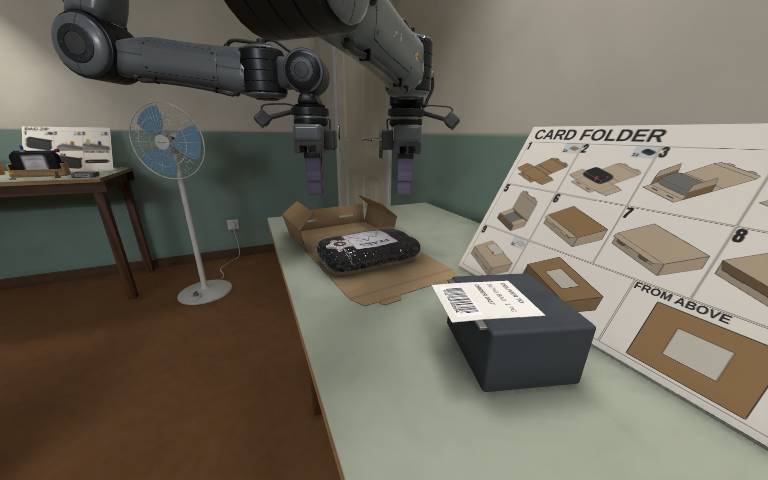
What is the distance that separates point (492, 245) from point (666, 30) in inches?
16.69

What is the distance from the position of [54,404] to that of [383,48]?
1824 mm

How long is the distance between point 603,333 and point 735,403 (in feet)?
0.368

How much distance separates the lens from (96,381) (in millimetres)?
1301

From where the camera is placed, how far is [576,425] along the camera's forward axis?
0.270m

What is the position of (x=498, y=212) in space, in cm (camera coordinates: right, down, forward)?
(21.6, -5.2, 55.1)

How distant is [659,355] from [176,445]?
140.1 cm

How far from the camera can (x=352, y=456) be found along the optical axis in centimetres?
24.2

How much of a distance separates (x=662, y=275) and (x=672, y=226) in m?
0.061

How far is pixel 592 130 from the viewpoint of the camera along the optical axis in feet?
1.523

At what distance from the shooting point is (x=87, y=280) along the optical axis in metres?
2.171

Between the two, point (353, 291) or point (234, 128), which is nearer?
point (353, 291)

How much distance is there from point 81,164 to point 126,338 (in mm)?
1171

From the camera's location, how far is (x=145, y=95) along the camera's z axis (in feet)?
6.642

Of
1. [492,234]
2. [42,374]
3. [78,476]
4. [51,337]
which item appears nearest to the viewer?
[492,234]

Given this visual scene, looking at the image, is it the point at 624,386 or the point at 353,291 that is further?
the point at 353,291

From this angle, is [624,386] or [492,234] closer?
[624,386]

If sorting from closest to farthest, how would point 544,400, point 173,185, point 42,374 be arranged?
1. point 544,400
2. point 42,374
3. point 173,185

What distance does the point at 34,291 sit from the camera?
2016 millimetres

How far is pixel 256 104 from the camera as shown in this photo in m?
2.311

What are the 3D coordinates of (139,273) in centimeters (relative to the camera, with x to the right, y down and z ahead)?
(-191.1, 26.2, 228.6)

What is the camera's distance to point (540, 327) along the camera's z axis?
0.285 metres

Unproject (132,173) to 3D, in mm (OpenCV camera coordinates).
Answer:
(-1803, -477, 2097)
